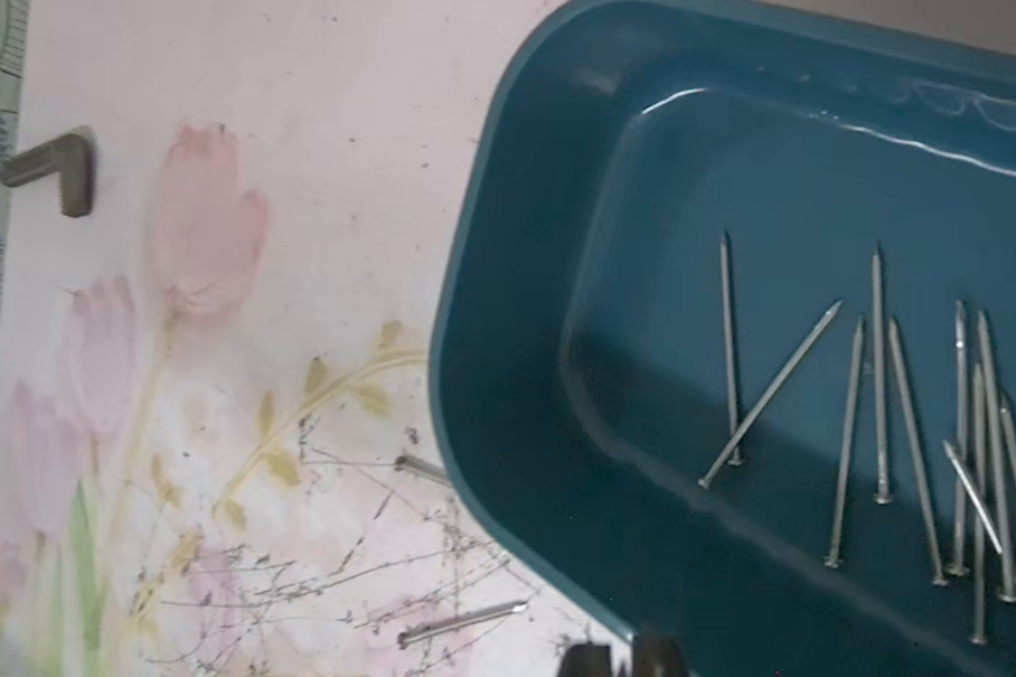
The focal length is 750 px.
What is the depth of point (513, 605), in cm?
31.6
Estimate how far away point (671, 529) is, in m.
0.26
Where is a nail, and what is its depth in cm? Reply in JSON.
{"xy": [836, 301], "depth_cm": 24.4}
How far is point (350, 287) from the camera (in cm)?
36.8
